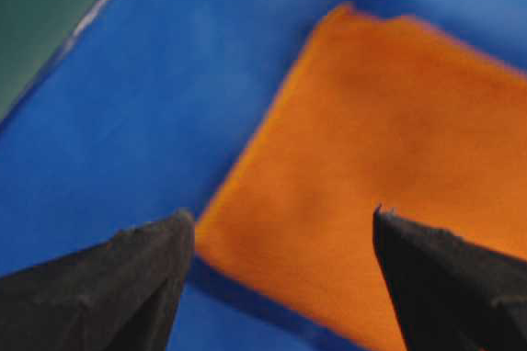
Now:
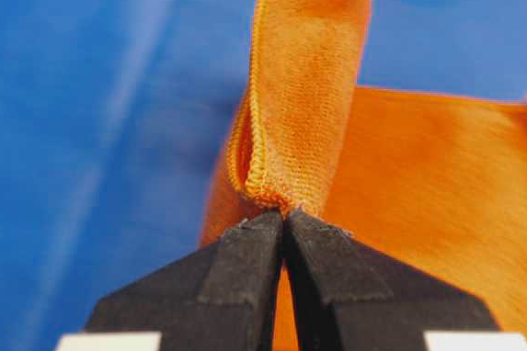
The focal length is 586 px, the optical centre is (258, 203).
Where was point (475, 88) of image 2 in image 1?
out of view
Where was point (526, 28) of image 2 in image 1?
out of view
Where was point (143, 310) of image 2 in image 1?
on the gripper
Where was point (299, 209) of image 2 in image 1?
moved
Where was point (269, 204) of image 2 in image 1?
moved
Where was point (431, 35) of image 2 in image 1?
out of view
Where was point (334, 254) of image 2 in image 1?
on the gripper
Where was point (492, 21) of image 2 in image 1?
out of view
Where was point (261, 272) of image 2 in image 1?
on the gripper
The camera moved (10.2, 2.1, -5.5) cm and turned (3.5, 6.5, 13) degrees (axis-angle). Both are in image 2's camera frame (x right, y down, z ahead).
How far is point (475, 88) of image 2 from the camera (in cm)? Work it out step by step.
Same point in image 1: out of view, so can't triangulate
Estimated depth ≈ 32.3 cm
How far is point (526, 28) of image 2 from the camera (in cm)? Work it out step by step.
Same point in image 1: out of view, so can't triangulate
Estimated depth ≈ 34.2 cm
